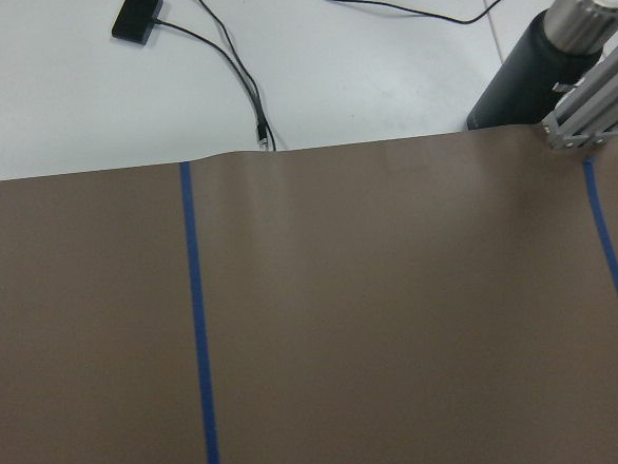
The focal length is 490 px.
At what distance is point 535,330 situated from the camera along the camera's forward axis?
44.9 cm

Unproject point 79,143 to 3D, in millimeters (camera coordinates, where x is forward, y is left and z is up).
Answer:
(574, 268, 103)

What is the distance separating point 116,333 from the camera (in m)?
0.438

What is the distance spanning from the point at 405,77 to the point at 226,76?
0.228 meters

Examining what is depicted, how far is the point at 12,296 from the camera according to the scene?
0.444 m

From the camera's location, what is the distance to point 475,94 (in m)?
0.611

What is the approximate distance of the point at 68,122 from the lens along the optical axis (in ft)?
1.911

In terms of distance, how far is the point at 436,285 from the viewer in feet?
1.503

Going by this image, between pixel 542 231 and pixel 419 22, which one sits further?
pixel 419 22

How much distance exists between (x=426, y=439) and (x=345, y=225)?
204 mm

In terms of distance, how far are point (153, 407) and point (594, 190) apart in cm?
46.8

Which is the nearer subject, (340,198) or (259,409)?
(259,409)

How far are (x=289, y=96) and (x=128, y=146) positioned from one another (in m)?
0.204

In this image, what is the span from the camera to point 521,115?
0.487 metres

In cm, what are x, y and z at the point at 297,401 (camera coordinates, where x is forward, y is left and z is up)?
(42.6, 1.0, -14.8)

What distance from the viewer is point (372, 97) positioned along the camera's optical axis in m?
0.619

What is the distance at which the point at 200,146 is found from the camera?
0.579 m

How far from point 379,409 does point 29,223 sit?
36.7 cm

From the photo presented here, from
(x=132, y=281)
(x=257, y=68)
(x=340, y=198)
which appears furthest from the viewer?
(x=257, y=68)

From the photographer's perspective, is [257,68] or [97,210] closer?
[97,210]

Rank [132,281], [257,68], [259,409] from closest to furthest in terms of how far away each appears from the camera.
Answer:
1. [259,409]
2. [132,281]
3. [257,68]

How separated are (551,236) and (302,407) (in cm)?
28.8

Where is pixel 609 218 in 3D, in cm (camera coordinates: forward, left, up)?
(48.2, -29.7, 1.3)
